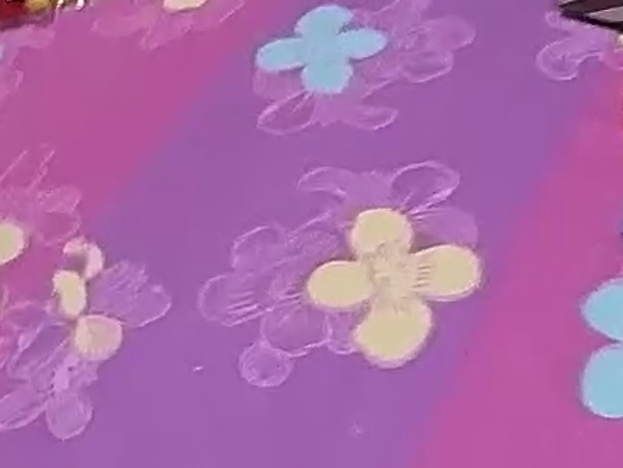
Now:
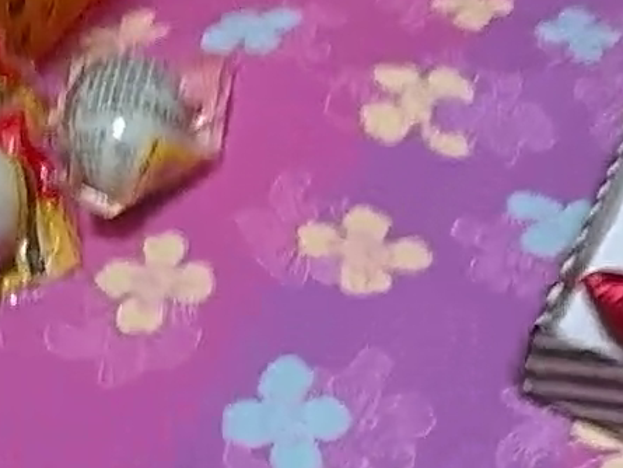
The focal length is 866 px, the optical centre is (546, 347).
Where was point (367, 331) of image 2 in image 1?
out of view
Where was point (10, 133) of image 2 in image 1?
out of view
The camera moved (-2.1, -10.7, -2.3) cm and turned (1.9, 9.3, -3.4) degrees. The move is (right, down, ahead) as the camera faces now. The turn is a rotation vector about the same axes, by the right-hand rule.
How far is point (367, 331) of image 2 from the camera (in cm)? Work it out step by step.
Match in image 1: out of view, so can't triangulate
Depth by eye ≈ 27.4 cm
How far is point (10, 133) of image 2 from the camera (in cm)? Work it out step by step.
Match in image 1: out of view, so can't triangulate
Depth by eye ≈ 25.5 cm
